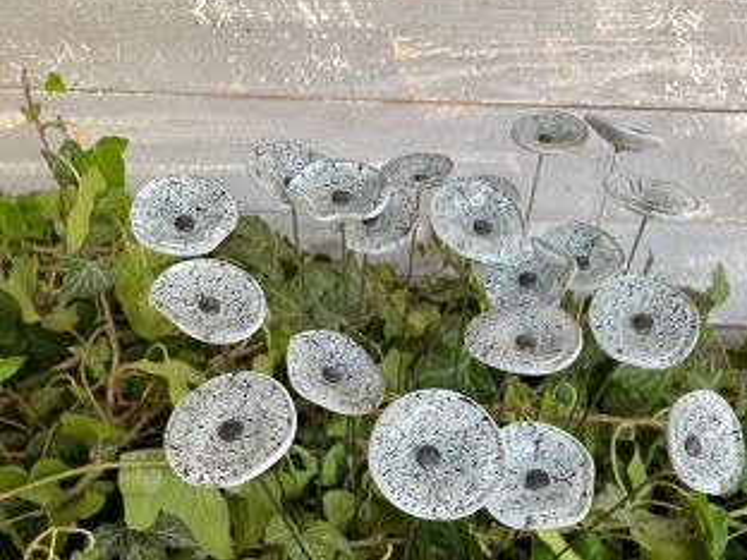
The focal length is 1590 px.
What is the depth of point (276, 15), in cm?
114.4
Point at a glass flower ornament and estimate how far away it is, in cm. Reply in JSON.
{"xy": [436, 455], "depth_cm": 75.9}
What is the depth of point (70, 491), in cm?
90.9
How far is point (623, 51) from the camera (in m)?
1.182
